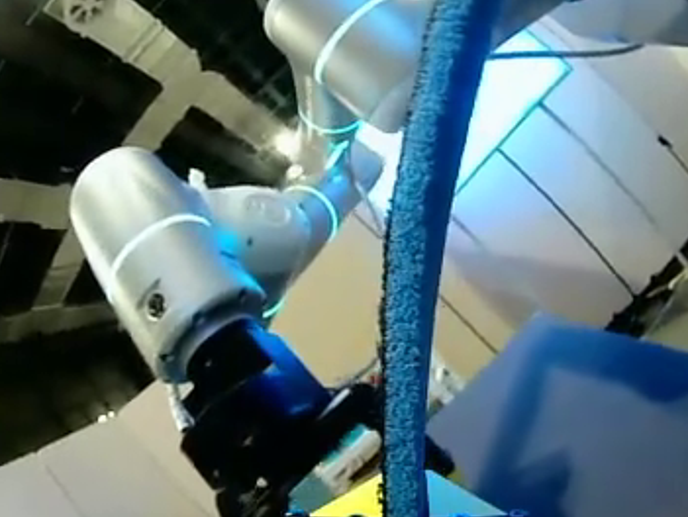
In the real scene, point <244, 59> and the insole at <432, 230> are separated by 15.8 feet, point to point.
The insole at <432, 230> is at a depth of 0.2 feet.
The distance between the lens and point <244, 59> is 13.7 feet.
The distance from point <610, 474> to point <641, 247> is 7.0 feet.
